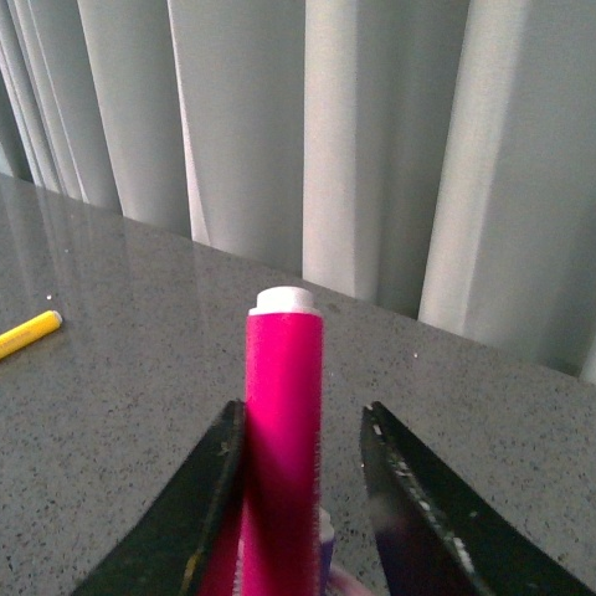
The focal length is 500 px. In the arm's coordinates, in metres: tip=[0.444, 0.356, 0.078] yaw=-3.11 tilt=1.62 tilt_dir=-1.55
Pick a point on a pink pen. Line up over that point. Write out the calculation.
Pink pen: pixel (283, 328)
Going straight down, the gripper lands at: (291, 415)
Offset right in the image ≈ -0.001 m
Offset up in the image ≈ -0.001 m
Image right, in the arm's axes = (cos(yaw), sin(yaw)) = (cos(-3.11), sin(-3.11)) = (-1.000, -0.032)
Image up, in the arm's axes = (-sin(yaw), cos(yaw)) = (0.032, -1.000)
Move = offset right × image right + offset up × image up = -0.001 × (-1.000, -0.032) + (-0.001) × (0.032, -1.000) = (0.001, 0.001) m
Target = tip + move = (0.444, 0.356) + (0.001, 0.001) = (0.445, 0.357) m
Length of the move = √(0.001² + 0.001²) = 0.001 m
Already lined up (within 0.02 m)? 0.001 < 0.02, so yes
